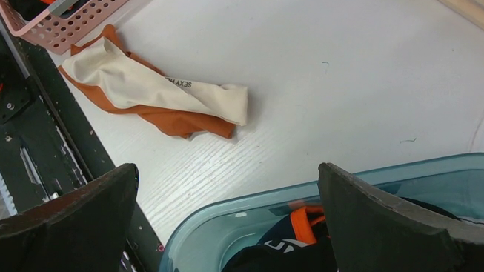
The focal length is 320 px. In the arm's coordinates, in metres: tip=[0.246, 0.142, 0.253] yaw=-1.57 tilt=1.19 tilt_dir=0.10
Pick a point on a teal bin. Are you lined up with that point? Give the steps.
Teal bin: pixel (483, 185)
Spot straight below the gripper: (269, 199)
Gap right in the picture ≈ 0.188 m
Gap up in the picture ≈ 0.010 m
Picture right, in the arm's axes = (cos(yaw), sin(yaw)) = (cos(-1.57), sin(-1.57)) = (0.001, -1.000)
Picture up, in the arm's axes = (-sin(yaw), cos(yaw)) = (1.000, 0.001)
Move = gap right × picture right + gap up × picture up = 0.188 × (0.001, -1.000) + 0.010 × (1.000, 0.001) = (0.010, -0.188) m
Goal = tip + move = (0.246, 0.142) + (0.010, -0.188) = (0.256, -0.046) m
Length of the move = √(0.010² + (-0.188)²) = 0.188 m
Lined up (within 0.02 m)? 0.188 ≥ 0.02, so no
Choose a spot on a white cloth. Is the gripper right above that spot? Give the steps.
White cloth: pixel (101, 68)
Spot straight below the gripper: (269, 199)
Gap right in the picture ≈ -0.239 m
Gap up in the picture ≈ 0.193 m
Picture right, in the arm's axes = (cos(yaw), sin(yaw)) = (cos(-1.57), sin(-1.57)) = (0.001, -1.000)
Picture up, in the arm's axes = (-sin(yaw), cos(yaw)) = (1.000, 0.001)
Move = gap right × picture right + gap up × picture up = -0.239 × (0.001, -1.000) + 0.193 × (1.000, 0.001) = (0.193, 0.239) m
Goal = tip + move = (0.246, 0.142) + (0.193, 0.239) = (0.439, 0.381) m
Length of the move = √(0.193² + 0.239²) = 0.307 m
Lined up (within 0.02 m)? 0.307 ≥ 0.02, so no
